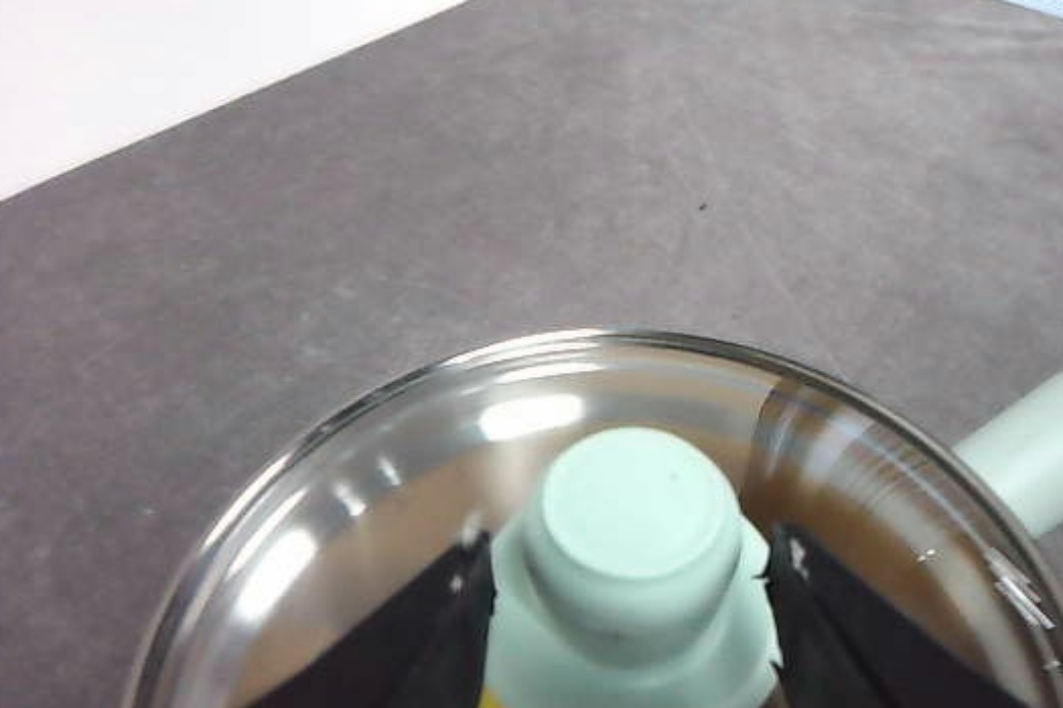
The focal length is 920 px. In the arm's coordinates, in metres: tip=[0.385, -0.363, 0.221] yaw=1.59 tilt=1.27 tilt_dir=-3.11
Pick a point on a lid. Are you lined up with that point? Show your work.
Lid: pixel (449, 449)
Going straight down, the gripper lands at: (641, 559)
Offset right in the picture ~ -0.043 m
Offset up in the picture ~ 0.066 m
Picture right, in the arm's axes = (cos(yaw), sin(yaw)) = (cos(1.59), sin(1.59)) = (-0.019, 1.000)
Picture up, in the arm's axes = (-sin(yaw), cos(yaw)) = (-1.000, -0.019)
Move = offset right * picture right + offset up * picture up = -0.043 * (-0.019, 1.000) + 0.066 * (-1.000, -0.019) = (-0.065, -0.044) m
New position = tip + move = (0.385, -0.363) + (-0.065, -0.044) = (0.320, -0.407) m
Distance to move = sqrt((-0.065)**2 + (-0.044)**2) = 0.078 m
Lined up (within 0.02 m)? 0.078 >= 0.02, so no
